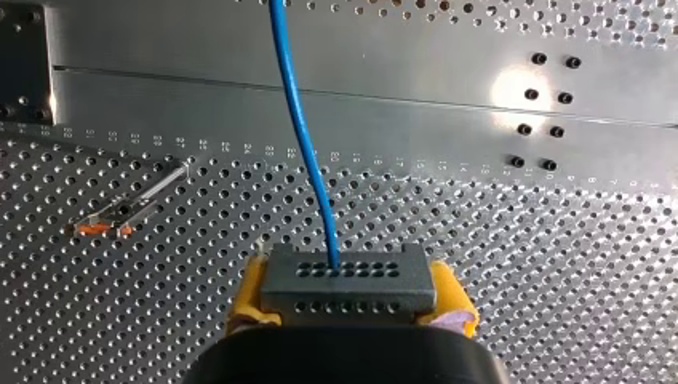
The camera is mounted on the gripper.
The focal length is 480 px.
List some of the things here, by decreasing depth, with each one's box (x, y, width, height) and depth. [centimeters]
1. black screw: [558, 93, 16, 11]; 42.2 cm
2. black screw: [32, 109, 19, 13]; 42.1 cm
3. black screw: [0, 104, 14, 14]; 42.0 cm
4. black metal plate: [0, 3, 53, 122]; 41.1 cm
5. black screw: [24, 11, 18, 13]; 39.6 cm

